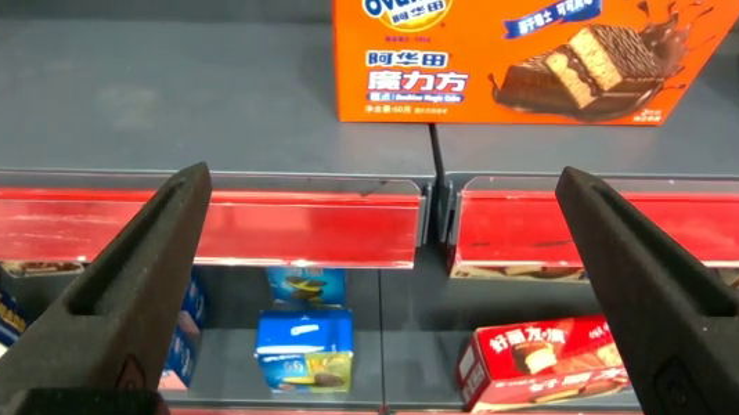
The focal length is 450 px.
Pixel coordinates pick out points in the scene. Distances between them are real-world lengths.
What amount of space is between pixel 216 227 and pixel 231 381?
1.302 feet

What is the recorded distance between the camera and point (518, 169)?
0.226m

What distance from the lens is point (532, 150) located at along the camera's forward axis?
0.767 ft

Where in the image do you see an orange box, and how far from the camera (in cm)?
(539,28), 20.1 cm

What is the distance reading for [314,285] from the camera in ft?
1.899

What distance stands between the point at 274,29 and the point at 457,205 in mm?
175

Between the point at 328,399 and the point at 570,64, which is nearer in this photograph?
the point at 570,64

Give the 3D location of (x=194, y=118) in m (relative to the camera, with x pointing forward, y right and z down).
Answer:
(0.244, -0.096, -0.049)

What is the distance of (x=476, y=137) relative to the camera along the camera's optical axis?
0.781ft

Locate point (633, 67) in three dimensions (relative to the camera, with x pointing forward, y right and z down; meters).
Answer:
(0.216, 0.125, -0.067)

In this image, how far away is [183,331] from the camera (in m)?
0.535

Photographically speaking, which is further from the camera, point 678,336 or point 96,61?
point 96,61

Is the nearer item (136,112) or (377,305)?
(136,112)

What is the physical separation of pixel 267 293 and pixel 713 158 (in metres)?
0.515

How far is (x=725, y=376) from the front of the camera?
0.232ft

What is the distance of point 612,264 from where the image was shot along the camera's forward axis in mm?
101

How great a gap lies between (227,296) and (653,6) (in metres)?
0.563

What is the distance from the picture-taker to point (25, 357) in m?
0.067

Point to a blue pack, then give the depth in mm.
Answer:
(305, 346), 474 mm
